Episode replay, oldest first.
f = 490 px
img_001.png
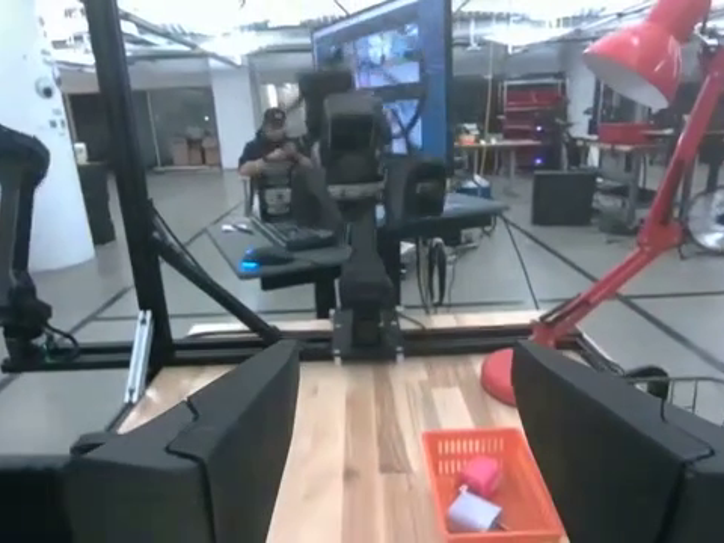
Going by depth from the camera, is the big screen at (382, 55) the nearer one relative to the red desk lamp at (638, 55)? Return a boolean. false
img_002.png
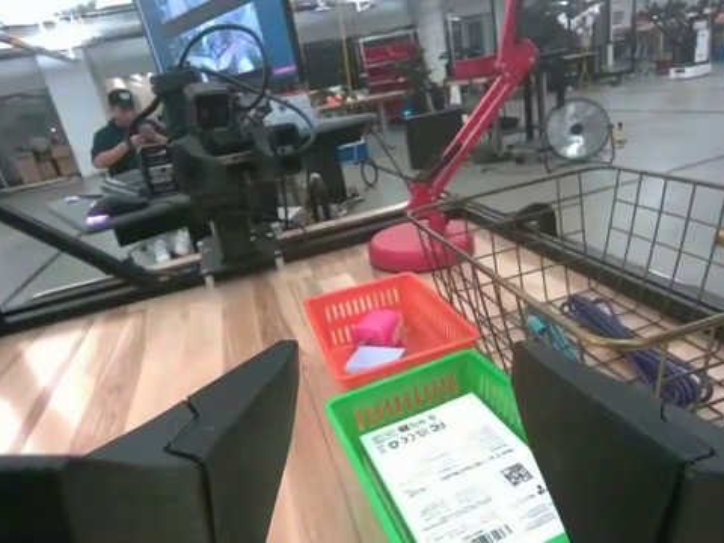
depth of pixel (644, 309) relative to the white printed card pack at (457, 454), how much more 0.6 ft
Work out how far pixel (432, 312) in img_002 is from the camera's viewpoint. 1.5 ft
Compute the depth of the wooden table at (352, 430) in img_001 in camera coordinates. 2.2 ft
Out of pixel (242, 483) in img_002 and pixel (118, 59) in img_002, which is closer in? pixel (242, 483) in img_002
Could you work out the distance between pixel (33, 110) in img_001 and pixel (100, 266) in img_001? 4.2 ft
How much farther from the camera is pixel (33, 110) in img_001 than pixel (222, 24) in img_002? 8.1 ft
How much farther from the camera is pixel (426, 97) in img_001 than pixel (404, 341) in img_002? 2.2 ft
